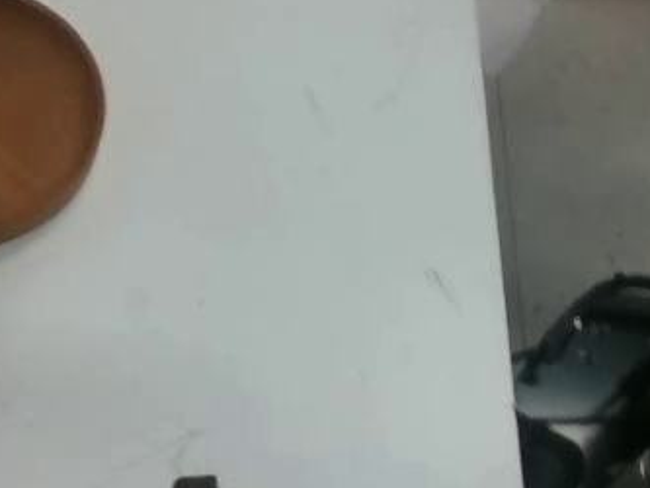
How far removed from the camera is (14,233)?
56.4 cm

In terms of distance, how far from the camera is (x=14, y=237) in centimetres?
57.1

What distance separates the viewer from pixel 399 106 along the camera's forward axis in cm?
64.0

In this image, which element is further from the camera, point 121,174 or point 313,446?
point 121,174

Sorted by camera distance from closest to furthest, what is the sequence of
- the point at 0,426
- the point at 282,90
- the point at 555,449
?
the point at 0,426 < the point at 282,90 < the point at 555,449

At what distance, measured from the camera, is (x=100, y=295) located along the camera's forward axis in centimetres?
56.4

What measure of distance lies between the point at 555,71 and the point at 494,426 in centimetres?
92.2

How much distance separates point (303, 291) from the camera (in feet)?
1.90

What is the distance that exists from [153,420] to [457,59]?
268mm

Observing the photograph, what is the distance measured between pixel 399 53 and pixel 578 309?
1.535ft

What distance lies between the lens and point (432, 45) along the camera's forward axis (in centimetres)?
66.3

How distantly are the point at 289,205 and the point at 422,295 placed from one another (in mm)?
82

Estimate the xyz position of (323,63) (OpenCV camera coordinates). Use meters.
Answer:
(-0.001, -0.099, 0.647)

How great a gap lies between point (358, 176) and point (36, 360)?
190mm

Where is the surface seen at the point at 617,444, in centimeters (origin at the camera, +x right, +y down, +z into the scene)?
(24.3, 16.7, 98.6)

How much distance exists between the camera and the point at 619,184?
1344 millimetres

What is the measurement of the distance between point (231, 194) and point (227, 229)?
21 millimetres

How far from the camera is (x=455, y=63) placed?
0.66 m

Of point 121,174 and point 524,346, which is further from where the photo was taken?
point 524,346

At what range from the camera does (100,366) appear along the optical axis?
54.7 cm

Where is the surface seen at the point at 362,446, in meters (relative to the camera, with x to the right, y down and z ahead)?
(0.017, 0.094, 0.546)

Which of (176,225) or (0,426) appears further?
(176,225)

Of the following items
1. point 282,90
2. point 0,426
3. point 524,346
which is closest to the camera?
point 0,426
